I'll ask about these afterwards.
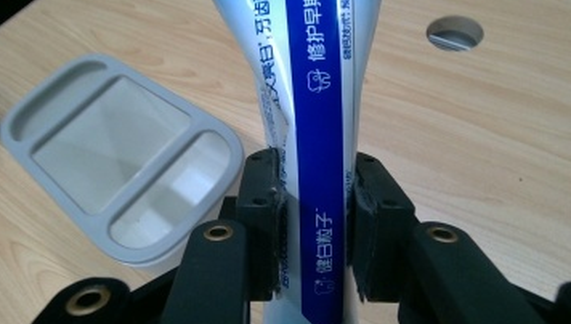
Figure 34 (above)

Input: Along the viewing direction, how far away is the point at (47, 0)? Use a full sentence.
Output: The distance from the camera to the point at (47, 0) comes out to 19.7 inches.
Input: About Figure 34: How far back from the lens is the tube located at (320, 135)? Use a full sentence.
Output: From the lens, the tube located at (320, 135) is about 3.2 inches away.
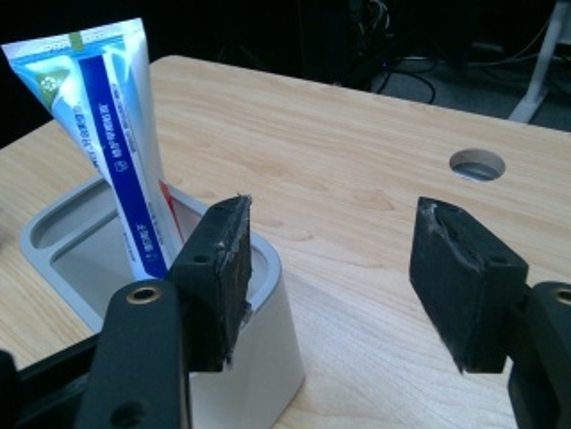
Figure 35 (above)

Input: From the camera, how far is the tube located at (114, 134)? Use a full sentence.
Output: Seen from the camera, the tube located at (114, 134) lies at a depth of 6.7 inches.
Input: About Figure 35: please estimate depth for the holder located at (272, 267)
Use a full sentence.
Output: The holder located at (272, 267) is at a depth of 6.7 inches.
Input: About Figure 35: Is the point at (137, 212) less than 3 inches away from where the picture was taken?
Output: No.
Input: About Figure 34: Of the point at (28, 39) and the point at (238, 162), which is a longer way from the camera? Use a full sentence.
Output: Out of the point at (28, 39) and the point at (238, 162), the one further from the camera is the point at (28, 39).
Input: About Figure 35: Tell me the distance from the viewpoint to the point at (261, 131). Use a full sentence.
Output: The depth of the point at (261, 131) is 18.1 inches.
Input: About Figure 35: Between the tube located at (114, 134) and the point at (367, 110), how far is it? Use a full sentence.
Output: A string stretched from the point at (367, 110) to the tube located at (114, 134) would measure 13.4 inches.
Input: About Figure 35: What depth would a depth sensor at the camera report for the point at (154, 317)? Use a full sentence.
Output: Measured from the camera, the point at (154, 317) is 2.5 inches away.
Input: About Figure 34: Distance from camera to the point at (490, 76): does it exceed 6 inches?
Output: Yes.
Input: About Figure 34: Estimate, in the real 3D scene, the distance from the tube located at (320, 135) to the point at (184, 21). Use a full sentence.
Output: The segment joining the tube located at (320, 135) and the point at (184, 21) has a length of 15.4 inches.
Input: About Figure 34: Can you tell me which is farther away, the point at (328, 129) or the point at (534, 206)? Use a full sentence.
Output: Between the point at (328, 129) and the point at (534, 206), the greater distance from the camera belongs to the point at (534, 206).
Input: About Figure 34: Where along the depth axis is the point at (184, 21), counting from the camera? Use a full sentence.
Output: Judging by eye, the point at (184, 21) is 16.3 inches from the camera.
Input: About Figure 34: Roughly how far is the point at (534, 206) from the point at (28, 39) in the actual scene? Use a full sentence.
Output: The distance of the point at (534, 206) from the point at (28, 39) is about 23.1 inches.
